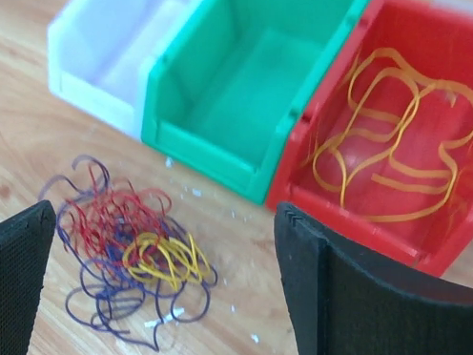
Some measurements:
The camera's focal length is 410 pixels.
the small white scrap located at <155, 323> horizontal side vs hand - Left.
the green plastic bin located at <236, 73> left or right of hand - Right.
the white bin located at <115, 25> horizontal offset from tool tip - 7 centimeters to the left.
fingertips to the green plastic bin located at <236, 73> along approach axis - 24 centimeters.
